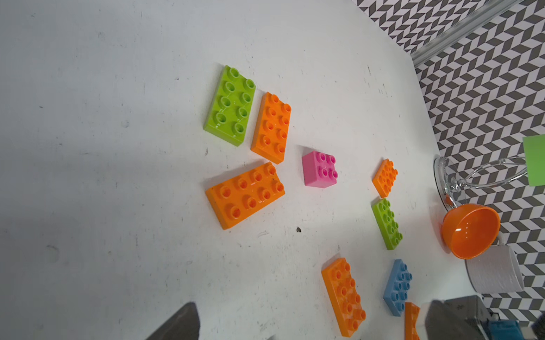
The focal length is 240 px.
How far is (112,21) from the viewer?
0.18m

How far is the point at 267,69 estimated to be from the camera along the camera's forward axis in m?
0.27

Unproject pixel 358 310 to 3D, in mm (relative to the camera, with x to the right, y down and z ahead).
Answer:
(91, 137, 235)

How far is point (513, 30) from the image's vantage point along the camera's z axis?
53.1 centimetres

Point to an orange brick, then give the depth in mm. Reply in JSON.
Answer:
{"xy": [244, 195], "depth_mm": 196}

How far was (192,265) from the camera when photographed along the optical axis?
168 mm

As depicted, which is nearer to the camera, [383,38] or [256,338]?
[256,338]

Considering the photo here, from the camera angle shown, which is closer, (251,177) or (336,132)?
(251,177)

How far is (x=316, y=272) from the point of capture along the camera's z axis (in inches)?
9.05

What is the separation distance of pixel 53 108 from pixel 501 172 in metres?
0.82

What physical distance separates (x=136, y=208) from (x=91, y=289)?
4.4 centimetres

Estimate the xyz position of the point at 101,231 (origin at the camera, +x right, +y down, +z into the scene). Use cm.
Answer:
(-9.5, 3.3, 14.6)

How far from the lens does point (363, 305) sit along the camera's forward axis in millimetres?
256

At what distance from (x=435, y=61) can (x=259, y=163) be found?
74.2 cm

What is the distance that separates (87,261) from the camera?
0.459ft

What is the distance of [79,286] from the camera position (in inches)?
5.32

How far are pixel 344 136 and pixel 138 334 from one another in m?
0.29

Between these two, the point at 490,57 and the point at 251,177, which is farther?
the point at 490,57
